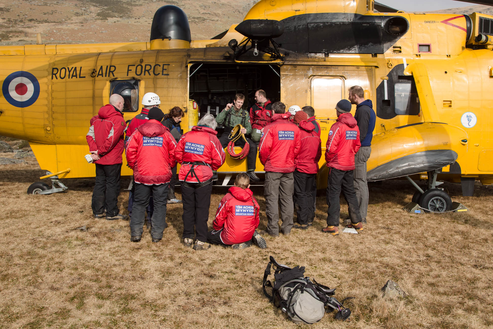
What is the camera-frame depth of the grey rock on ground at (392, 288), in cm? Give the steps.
Edges: (383, 292), (405, 292)
Physical span across the line of sight ≈ 24.2 cm
Apparent span = 405 - 383 = 22 px
Focal length ≈ 350 px
Distance from the camera = focal length * physical span / apparent span = 350 * 24.2 / 22 = 385.0 cm
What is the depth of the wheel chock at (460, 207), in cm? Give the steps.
Edges: (452, 209), (467, 209)
Physical span across the line of sight ≈ 29.0 cm
Apparent span = 467 - 452 = 15 px
Distance from the camera = focal length * physical span / apparent span = 350 * 29.0 / 15 = 676.7 cm
